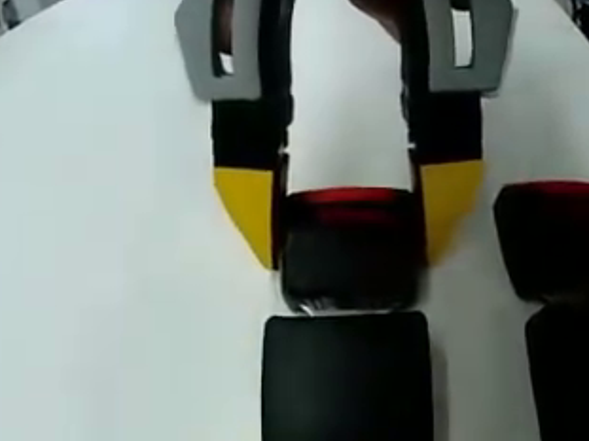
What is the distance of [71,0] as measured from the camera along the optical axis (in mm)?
542

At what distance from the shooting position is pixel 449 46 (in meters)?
0.109

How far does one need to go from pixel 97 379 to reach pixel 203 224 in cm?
8.7

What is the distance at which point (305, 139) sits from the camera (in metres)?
0.209

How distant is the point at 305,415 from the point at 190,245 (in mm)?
103

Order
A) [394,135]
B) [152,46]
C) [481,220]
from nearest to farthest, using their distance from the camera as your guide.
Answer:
[481,220], [394,135], [152,46]

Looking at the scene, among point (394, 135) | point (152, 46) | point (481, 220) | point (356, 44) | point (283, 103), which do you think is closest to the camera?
point (283, 103)

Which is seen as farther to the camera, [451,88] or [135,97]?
[135,97]

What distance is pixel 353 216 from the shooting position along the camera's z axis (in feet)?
0.491

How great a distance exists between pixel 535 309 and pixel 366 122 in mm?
127

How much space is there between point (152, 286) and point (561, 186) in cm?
17.8

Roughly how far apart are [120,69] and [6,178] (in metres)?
0.127

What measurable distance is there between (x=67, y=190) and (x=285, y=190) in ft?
0.519

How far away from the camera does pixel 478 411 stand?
0.120 metres

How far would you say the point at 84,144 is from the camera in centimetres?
24.9

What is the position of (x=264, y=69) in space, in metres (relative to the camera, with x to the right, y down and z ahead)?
(-0.011, -0.051, 0.128)

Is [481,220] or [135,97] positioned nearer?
[481,220]

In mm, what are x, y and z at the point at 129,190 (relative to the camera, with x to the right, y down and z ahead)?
(-92, -19, 212)

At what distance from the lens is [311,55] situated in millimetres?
257

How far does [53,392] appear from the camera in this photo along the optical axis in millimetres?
152

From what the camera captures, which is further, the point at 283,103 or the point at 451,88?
the point at 283,103

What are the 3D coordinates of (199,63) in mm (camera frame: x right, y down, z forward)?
(-33, -54, 129)

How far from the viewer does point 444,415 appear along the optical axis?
12.2 cm
